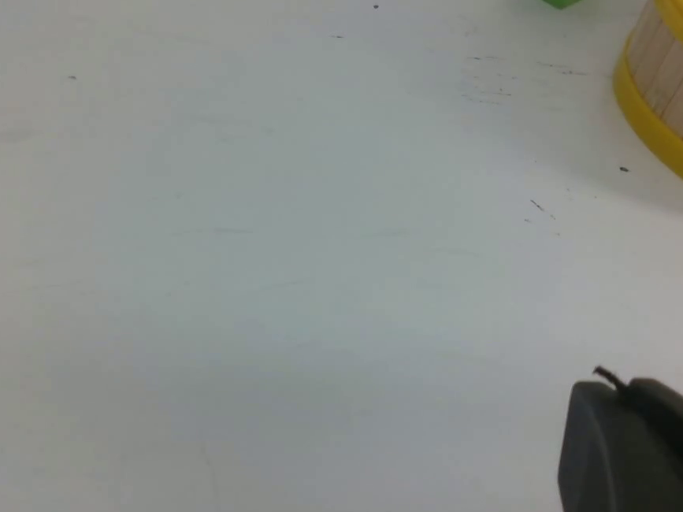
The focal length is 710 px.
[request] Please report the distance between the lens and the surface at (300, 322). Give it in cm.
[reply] 25
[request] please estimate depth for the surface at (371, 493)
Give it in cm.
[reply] 21
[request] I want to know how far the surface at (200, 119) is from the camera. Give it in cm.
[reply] 32
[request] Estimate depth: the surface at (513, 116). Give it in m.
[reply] 0.36
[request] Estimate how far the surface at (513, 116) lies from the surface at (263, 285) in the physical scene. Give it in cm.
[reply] 17
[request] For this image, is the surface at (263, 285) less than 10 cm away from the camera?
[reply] no
